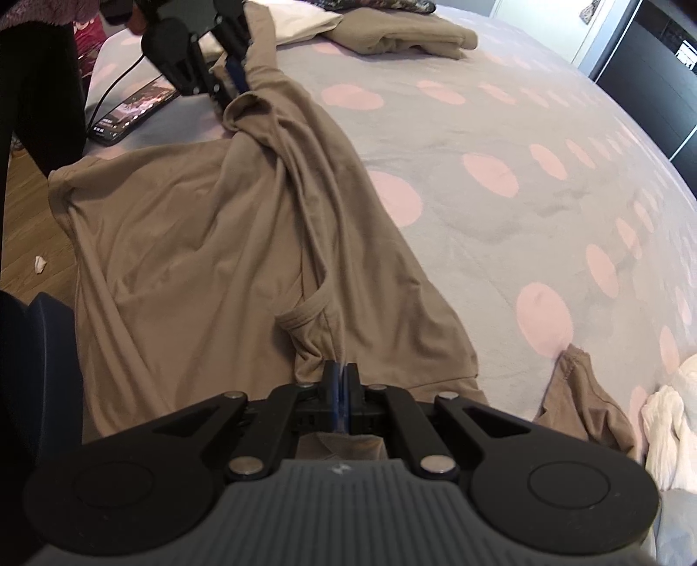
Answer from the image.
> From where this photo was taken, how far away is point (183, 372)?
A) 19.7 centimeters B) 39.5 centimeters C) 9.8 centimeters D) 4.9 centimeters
A) 19.7 centimeters
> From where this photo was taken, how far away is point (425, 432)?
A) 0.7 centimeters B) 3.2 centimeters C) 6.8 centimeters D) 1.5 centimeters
C) 6.8 centimeters
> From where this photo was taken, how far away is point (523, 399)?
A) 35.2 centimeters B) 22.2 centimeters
B) 22.2 centimeters
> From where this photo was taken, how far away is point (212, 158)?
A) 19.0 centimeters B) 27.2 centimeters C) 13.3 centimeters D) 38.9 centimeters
B) 27.2 centimeters
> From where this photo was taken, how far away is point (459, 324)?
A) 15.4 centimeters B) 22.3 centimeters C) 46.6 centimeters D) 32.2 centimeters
B) 22.3 centimeters
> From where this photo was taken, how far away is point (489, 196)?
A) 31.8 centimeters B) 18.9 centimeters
A) 31.8 centimeters
